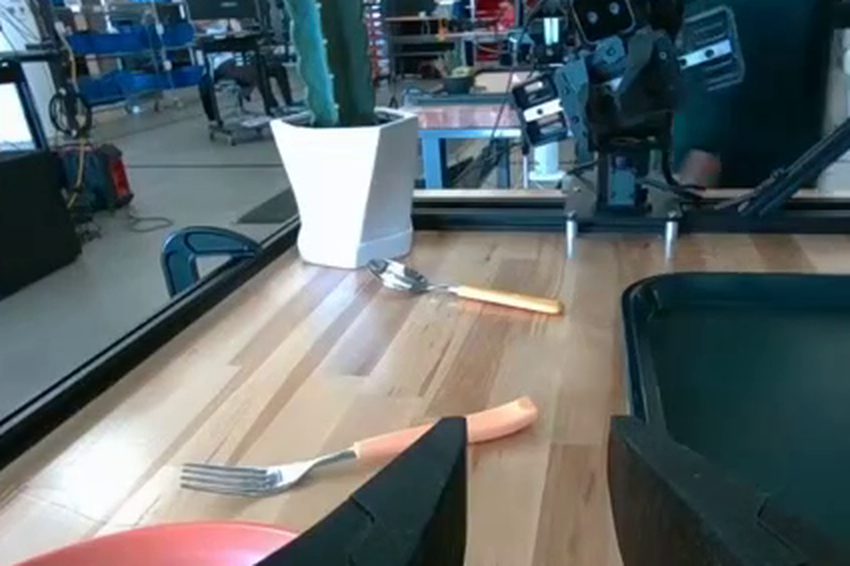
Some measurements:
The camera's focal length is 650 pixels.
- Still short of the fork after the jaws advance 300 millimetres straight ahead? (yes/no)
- no
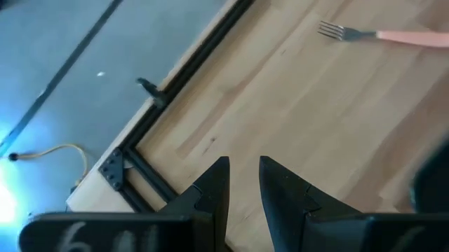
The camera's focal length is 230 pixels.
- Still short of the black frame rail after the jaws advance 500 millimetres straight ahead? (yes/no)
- no
